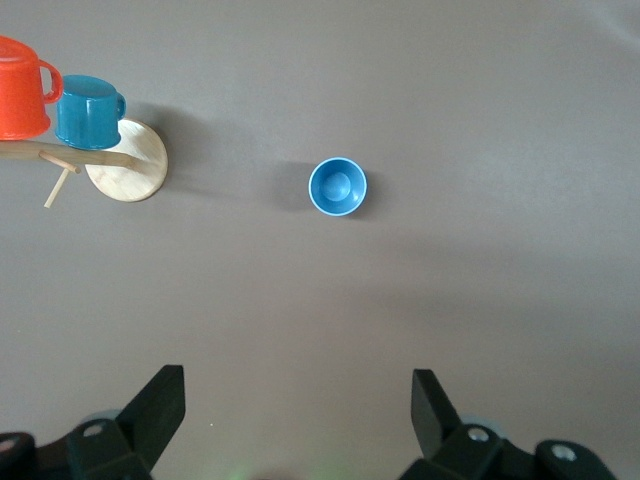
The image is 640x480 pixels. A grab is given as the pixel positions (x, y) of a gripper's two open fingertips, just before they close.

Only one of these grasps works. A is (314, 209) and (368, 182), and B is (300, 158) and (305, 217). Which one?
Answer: A

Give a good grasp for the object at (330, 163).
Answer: [[345, 155], [348, 216]]

